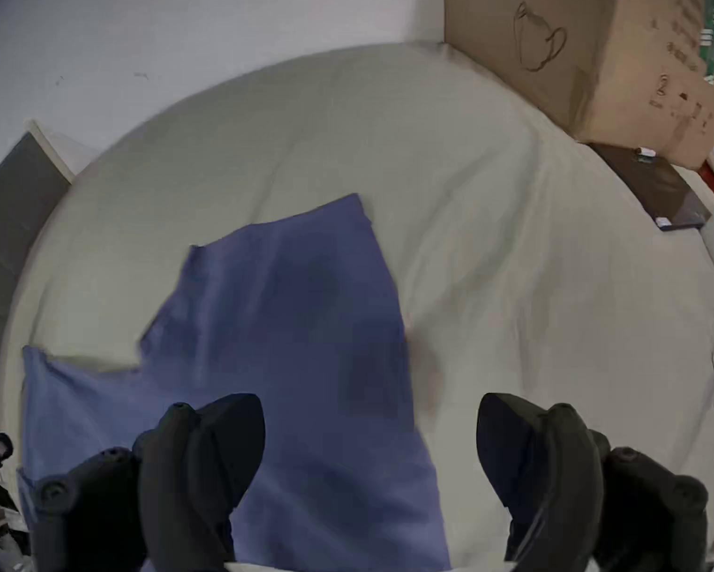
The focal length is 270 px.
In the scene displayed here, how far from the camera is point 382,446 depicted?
127mm

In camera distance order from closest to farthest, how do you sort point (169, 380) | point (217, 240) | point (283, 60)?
point (169, 380) → point (217, 240) → point (283, 60)

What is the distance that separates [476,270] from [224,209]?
0.787 feet

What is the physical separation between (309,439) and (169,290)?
18.1 cm

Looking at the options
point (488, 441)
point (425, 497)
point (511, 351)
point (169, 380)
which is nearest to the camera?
point (488, 441)

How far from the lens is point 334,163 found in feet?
0.826

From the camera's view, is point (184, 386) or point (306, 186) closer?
point (184, 386)

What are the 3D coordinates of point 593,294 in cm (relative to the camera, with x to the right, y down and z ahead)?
(17.9, 0.7, 14.9)

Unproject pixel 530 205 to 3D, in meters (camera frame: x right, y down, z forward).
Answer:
(0.152, -0.071, 0.195)

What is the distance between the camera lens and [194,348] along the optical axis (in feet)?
0.572

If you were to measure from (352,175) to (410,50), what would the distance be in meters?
0.522

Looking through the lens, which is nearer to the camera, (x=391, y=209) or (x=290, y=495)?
(x=290, y=495)

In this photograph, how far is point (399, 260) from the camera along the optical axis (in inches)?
7.31

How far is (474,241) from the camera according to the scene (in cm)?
18.4

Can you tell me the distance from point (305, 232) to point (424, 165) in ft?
0.426

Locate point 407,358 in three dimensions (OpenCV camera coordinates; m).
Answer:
(0.030, 0.043, 0.152)

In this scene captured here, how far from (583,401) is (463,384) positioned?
0.285ft

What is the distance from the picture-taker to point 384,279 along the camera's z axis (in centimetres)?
17.9

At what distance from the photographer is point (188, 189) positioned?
0.280 m

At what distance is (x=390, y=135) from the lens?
10.47 inches

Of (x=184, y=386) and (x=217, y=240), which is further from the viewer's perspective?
(x=217, y=240)

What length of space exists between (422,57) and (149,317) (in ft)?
2.162

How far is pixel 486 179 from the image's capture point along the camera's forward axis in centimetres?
21.5
